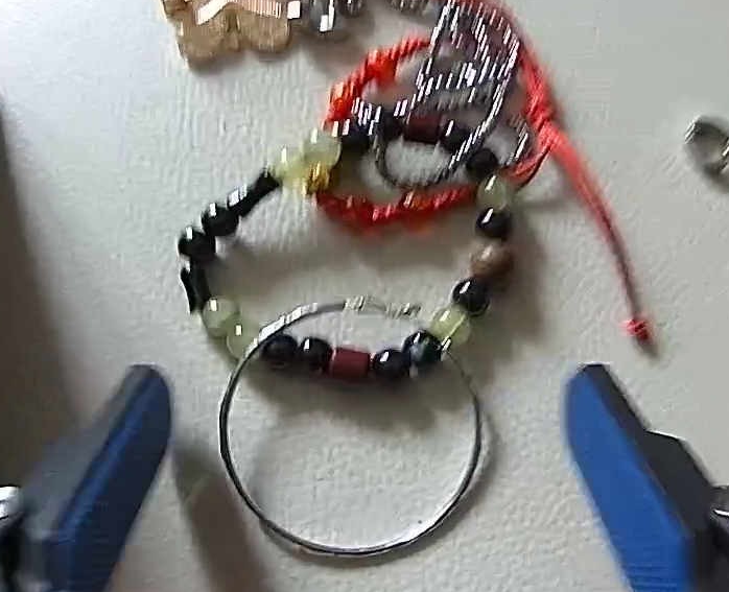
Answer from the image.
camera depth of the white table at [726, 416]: 123 mm
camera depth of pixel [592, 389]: 101 mm
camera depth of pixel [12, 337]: 128 mm
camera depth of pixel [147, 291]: 131 mm
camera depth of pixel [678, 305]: 129 mm
